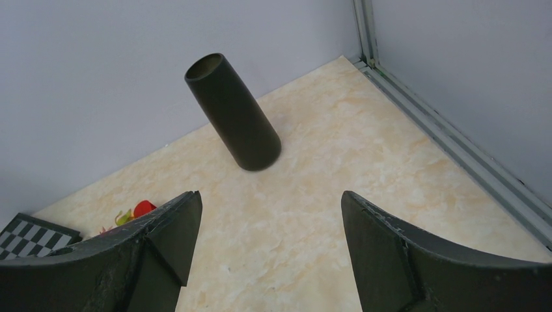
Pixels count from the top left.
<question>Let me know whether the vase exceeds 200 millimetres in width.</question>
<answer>no</answer>
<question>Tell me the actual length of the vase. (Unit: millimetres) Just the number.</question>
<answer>223</answer>
